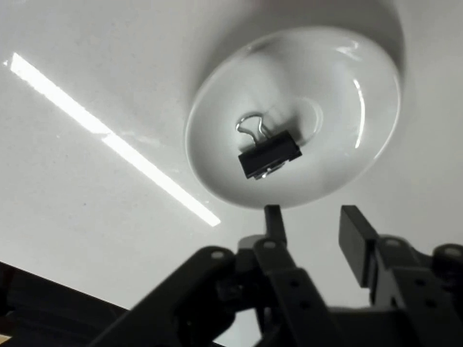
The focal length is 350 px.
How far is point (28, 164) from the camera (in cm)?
18.8
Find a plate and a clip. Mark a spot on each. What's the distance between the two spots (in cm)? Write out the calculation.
Plate: pixel (341, 111), depth ≈ 19.8 cm
Clip: pixel (271, 155), depth ≈ 19.5 cm
Offset across the image ≈ 4.6 cm
Depth offset = 19.8 − 19.5 = 0.3 cm
Total distance = √(offset across the image² + depth offset²) = √(4.6² + 0.3²) = 4.6 cm
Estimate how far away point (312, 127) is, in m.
0.203
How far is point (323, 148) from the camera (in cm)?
21.4
